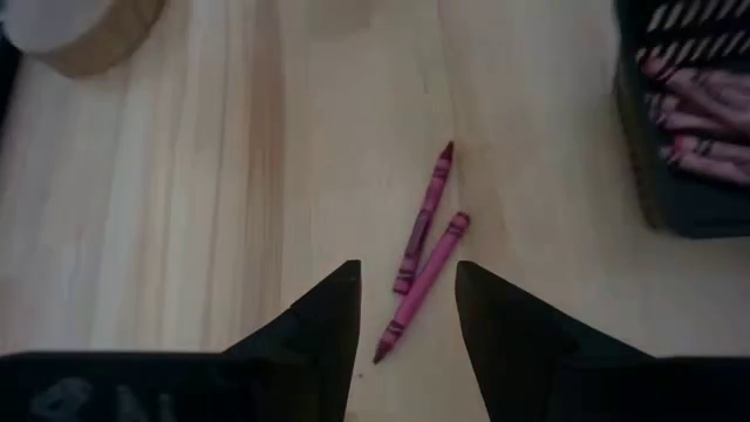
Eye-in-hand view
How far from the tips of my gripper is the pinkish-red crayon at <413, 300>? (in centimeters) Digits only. 9.2
